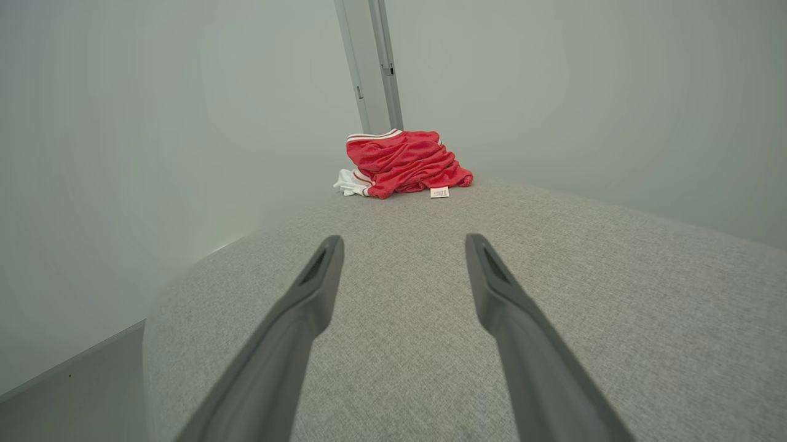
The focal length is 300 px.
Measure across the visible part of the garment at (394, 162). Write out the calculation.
True span ≈ 15.6 cm
Endpoints: (358, 168), (453, 153)
Span in pixels = √((453 − 358)² + (168 − 153)²) = 96 px
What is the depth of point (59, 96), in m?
0.538
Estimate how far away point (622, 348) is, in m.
0.190
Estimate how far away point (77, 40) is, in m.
0.530
